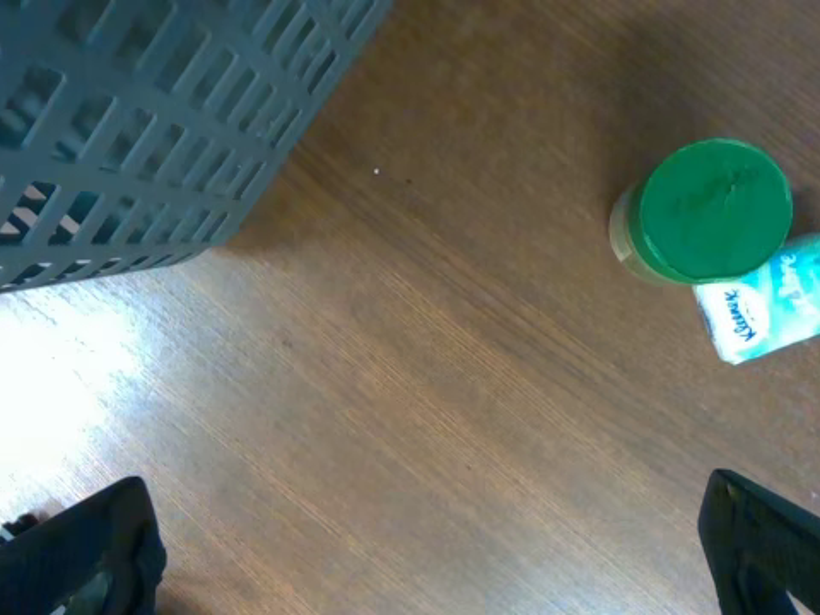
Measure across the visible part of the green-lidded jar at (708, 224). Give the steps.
Real size ≈ 6.3 cm
Edge pixels: (659, 166), (749, 272)
Size in pixels = √((749 - 659)² + (272 - 166)²) = 139 px
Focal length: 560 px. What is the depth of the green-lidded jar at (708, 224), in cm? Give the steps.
Distance = focal length · real size / size in pixels = 560 · 6.3 / 139 = 25.4 cm
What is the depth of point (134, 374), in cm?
39.3
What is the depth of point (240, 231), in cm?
37.7
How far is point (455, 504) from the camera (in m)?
0.36
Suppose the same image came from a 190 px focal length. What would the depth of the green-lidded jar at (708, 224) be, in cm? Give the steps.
Distance = focal length · real size / size in pixels = 190 · 6.3 / 139 = 8.6 cm
